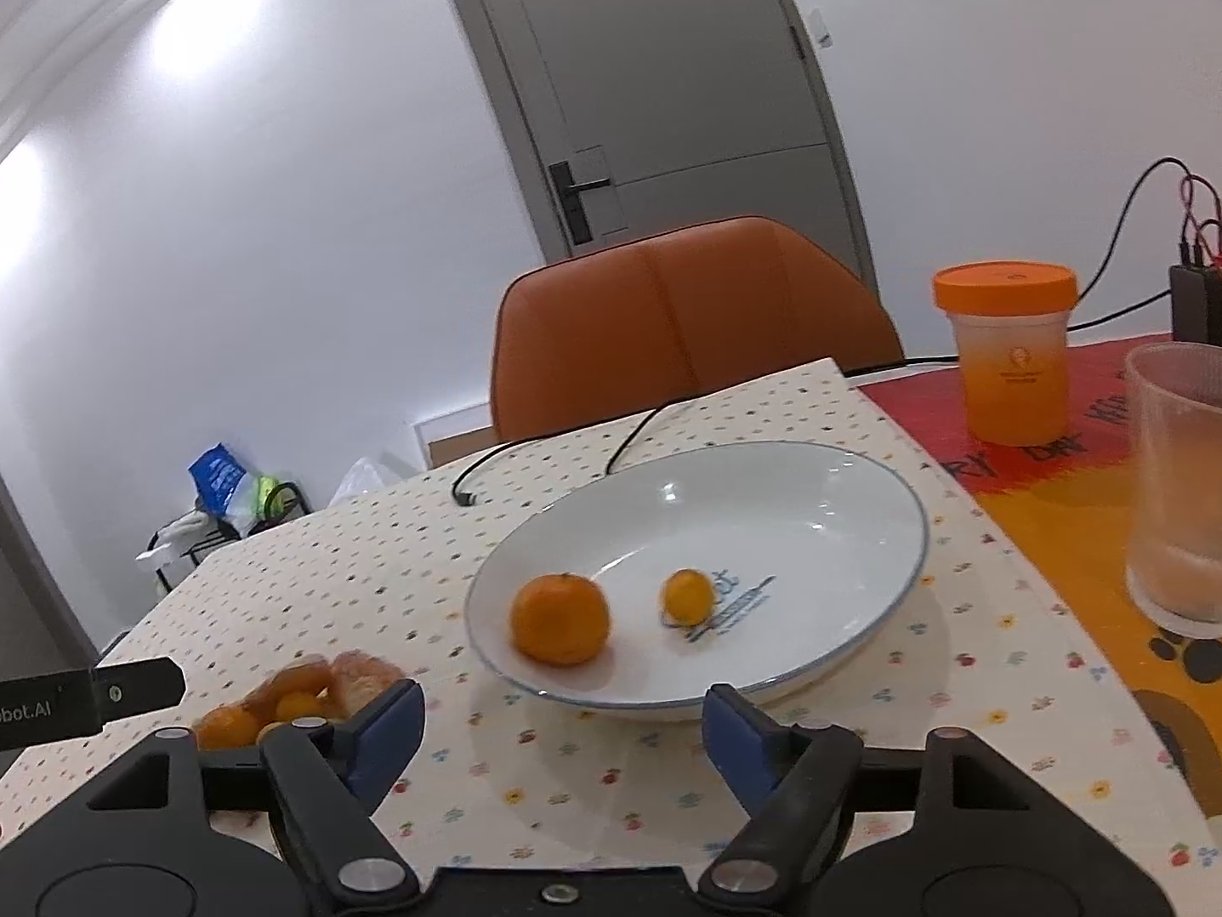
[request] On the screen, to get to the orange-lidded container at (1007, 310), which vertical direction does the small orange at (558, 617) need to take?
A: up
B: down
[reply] A
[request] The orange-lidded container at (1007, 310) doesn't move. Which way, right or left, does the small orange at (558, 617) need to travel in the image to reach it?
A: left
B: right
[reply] B
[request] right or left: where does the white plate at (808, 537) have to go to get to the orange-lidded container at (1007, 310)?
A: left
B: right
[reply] B
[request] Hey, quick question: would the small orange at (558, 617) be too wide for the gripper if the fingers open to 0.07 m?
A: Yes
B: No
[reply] B
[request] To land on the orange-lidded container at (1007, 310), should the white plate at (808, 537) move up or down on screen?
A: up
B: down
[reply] A
